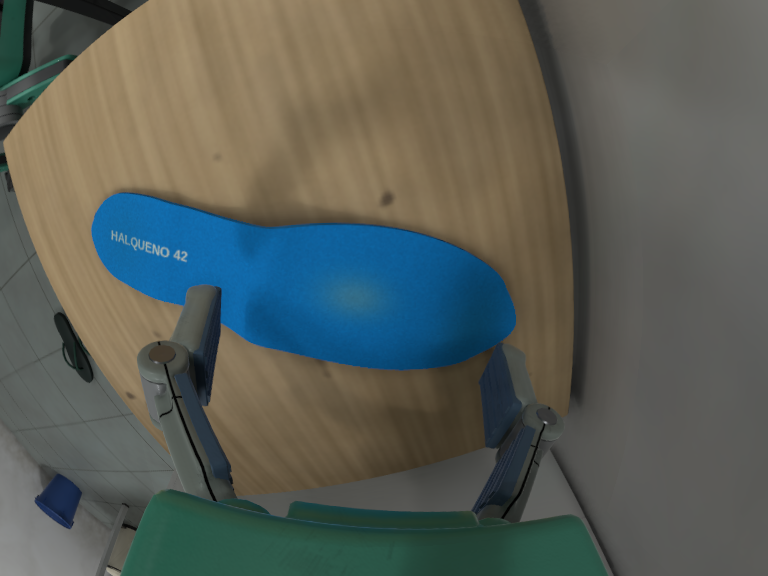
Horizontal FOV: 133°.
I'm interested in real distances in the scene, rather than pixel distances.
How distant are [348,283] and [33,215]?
22.2 cm

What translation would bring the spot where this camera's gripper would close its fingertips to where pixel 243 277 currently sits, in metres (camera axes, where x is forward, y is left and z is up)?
(0.021, 0.057, 0.027)

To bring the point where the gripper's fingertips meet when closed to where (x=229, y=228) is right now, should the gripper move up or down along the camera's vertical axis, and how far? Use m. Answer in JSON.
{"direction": "up", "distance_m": 0.050}

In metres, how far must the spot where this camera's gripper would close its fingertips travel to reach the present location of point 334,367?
0.07

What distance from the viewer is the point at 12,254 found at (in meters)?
0.57

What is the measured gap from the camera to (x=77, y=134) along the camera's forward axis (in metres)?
0.11

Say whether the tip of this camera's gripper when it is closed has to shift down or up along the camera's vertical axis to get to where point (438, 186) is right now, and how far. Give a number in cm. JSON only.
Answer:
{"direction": "up", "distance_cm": 6.9}

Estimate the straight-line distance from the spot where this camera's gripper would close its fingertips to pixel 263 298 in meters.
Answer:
0.06

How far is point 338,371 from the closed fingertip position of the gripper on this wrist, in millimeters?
68

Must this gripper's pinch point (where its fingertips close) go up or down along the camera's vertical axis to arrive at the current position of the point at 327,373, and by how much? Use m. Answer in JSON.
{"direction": "down", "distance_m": 0.027}

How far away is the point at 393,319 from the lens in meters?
0.17

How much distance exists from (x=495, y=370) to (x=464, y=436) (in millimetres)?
121

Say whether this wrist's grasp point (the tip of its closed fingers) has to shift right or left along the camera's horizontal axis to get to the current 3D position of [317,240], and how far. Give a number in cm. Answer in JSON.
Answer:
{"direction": "left", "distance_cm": 2.0}

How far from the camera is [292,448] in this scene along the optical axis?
21.2 centimetres

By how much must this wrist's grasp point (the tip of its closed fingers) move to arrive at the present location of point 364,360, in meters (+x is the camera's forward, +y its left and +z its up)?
(0.053, 0.001, -0.017)

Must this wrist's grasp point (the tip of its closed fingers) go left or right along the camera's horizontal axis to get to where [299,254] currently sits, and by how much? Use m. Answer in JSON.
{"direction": "left", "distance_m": 0.029}

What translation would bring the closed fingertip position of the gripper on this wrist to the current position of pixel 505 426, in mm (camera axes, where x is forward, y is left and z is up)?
(-26, -50, -24)

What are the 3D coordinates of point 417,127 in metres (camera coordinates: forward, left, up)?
(0.135, -0.015, 0.072)

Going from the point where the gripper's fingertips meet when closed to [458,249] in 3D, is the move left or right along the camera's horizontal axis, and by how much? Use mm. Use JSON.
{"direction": "right", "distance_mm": 45}

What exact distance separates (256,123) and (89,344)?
7.64 inches
